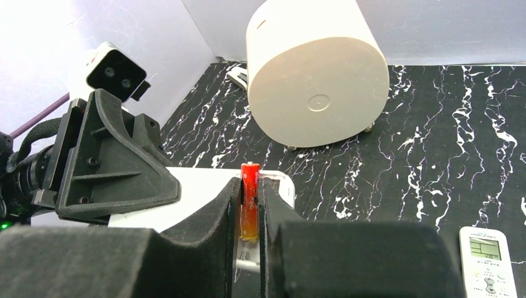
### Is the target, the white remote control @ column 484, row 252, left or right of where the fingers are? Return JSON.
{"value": "right"}

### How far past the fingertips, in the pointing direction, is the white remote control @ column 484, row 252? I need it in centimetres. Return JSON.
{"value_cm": 3.4}

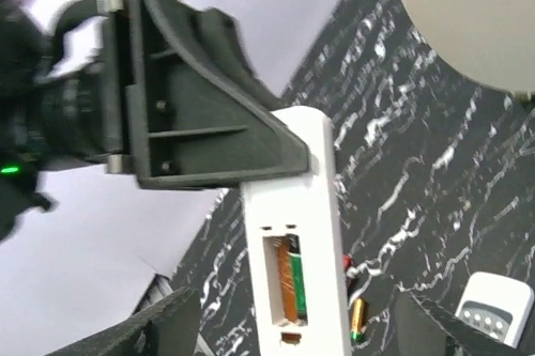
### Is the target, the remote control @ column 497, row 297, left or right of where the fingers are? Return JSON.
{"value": "right"}

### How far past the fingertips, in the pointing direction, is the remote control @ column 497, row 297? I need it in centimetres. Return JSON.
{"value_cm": 12.1}

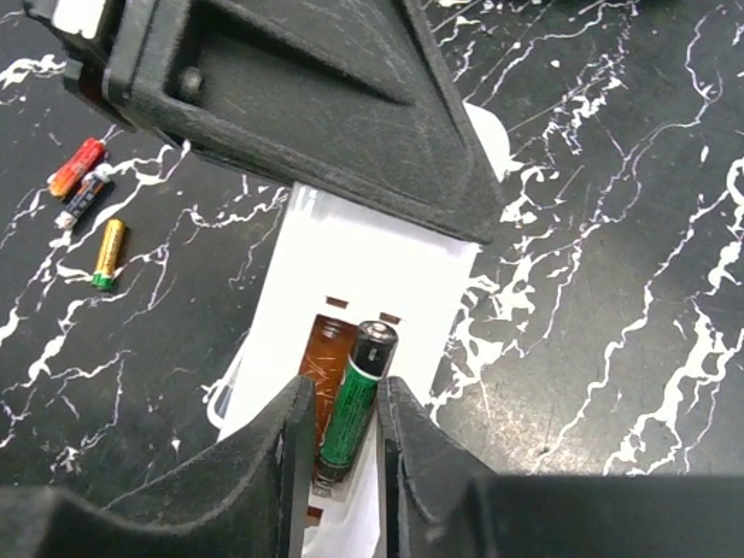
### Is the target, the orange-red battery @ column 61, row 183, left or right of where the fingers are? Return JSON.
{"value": "left"}

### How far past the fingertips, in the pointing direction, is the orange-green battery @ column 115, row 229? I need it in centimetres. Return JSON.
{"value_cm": 19.5}

